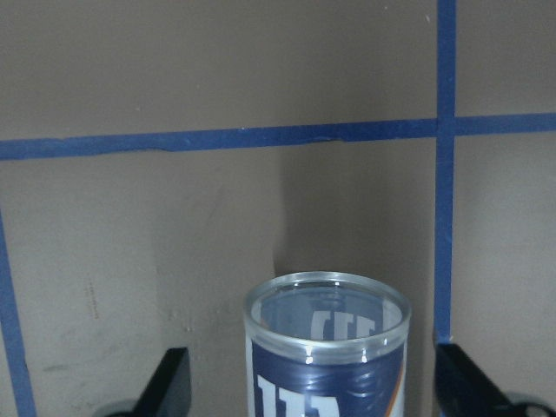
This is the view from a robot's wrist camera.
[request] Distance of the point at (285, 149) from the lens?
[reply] 8.2 in
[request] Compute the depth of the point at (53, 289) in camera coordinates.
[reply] 8.3 in
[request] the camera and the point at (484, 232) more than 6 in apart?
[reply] Yes
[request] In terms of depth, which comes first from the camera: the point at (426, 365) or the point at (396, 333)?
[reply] The point at (396, 333)
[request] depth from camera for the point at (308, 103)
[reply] 8.1 in
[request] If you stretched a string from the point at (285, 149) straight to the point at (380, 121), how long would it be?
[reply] 2.0 in
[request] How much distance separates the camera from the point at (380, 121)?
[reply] 8.2 in
